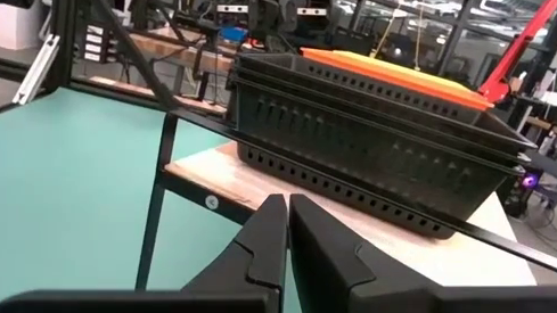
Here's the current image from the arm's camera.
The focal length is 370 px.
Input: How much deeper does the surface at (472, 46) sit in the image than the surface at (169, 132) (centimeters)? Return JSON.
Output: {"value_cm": 440}
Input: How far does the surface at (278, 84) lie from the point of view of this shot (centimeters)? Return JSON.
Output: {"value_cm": 19}
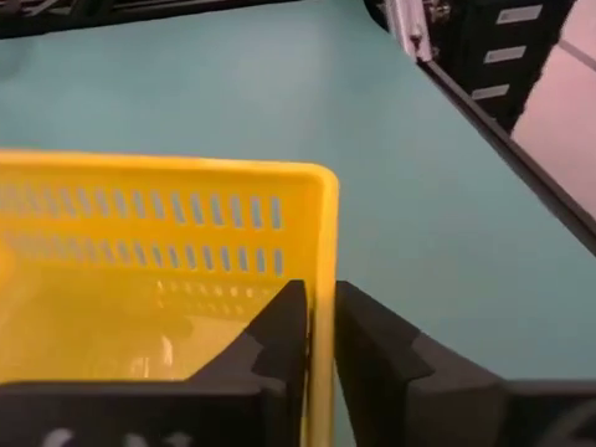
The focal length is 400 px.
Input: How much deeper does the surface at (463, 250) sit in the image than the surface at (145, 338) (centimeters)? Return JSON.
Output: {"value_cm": 3}
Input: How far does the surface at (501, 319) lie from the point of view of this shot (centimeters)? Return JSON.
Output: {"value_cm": 16}
